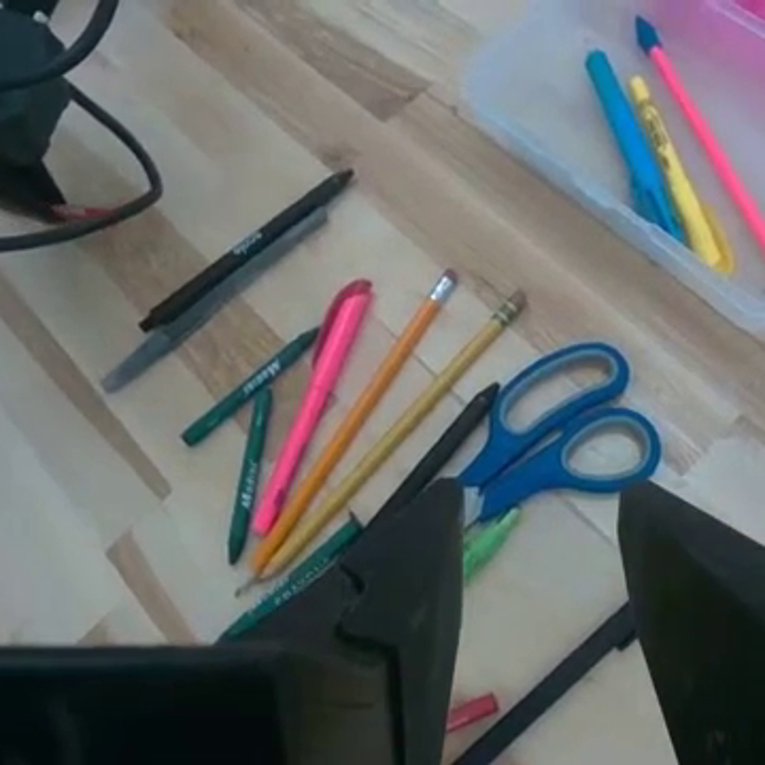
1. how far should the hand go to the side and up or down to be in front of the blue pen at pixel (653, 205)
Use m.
Right 0.080 m, up 0.019 m
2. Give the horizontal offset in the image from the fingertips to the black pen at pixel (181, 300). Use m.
Left 0.172 m
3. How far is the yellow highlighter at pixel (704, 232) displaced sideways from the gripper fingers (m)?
Right 0.103 m
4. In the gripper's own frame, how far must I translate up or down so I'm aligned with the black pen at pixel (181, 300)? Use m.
Down 0.032 m
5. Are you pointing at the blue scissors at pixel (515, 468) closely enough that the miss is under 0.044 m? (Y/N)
N
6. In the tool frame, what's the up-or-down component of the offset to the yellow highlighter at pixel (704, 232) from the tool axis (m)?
Up 0.007 m
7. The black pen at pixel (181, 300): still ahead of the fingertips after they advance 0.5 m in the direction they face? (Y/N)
N
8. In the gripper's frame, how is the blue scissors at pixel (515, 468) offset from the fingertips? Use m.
Right 0.007 m, down 0.092 m, forward 0.191 m
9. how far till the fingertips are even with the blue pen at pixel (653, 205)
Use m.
0.269 m
